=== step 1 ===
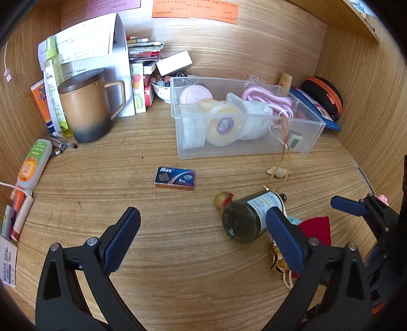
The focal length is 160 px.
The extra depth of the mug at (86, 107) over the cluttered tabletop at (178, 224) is 2.4 cm.
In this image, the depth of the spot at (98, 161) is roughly 20.0 cm.
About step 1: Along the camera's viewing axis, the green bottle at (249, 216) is 11.7 cm out.
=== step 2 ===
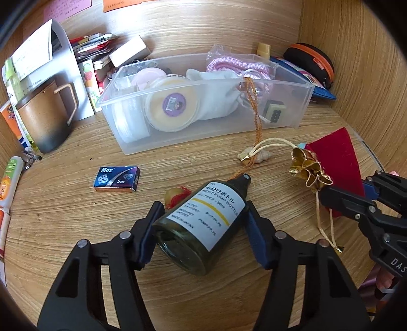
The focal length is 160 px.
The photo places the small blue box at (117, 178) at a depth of 13.9 cm.
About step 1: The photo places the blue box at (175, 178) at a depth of 18.8 cm.
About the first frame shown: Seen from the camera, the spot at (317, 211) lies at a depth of 17.7 cm.
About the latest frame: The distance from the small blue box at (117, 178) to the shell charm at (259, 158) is 14.6 cm.
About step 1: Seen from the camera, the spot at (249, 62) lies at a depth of 35.5 cm.
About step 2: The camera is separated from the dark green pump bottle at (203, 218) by 7.4 cm.
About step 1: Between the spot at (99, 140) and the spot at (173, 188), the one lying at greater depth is the spot at (99, 140).
